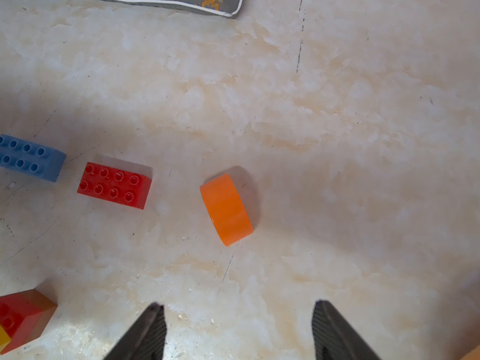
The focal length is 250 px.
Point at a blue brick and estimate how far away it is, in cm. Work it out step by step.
Location: (26, 158)
Edges: (22, 172), (31, 142)
Span in pixels = sqrt((31 - 22)^2 + (172 - 142)^2) = 31 px
Physical span ≈ 3.1 cm
Depth = focal length * physical span / span in pixels = 250 * 3.1 / 31 = 25.0 cm
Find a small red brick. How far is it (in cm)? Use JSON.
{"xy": [12, 312], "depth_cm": 21.1}
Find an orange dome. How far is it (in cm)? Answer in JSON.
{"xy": [226, 210], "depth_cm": 23.1}
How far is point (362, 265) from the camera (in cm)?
25.2
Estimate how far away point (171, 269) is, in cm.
25.5
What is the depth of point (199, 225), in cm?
26.4
